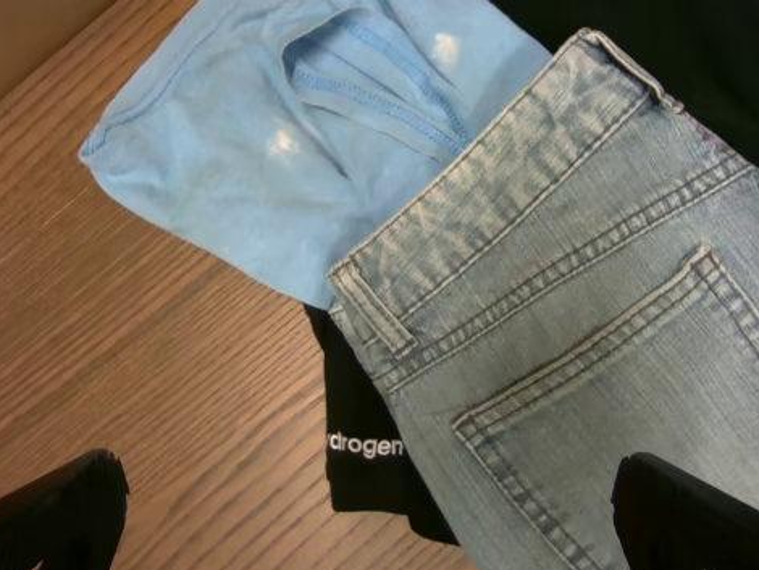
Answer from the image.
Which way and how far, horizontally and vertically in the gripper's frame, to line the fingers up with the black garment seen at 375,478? right 0.3 centimetres, down 12.2 centimetres
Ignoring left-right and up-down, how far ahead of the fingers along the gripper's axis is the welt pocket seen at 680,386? 11.2 centimetres
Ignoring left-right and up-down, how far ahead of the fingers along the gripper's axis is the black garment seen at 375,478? 12.5 centimetres
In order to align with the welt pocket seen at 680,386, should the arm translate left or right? right
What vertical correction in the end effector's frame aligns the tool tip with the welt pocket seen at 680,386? down 5.8 centimetres
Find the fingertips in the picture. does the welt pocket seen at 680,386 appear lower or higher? higher
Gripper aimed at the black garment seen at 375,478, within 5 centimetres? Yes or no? no
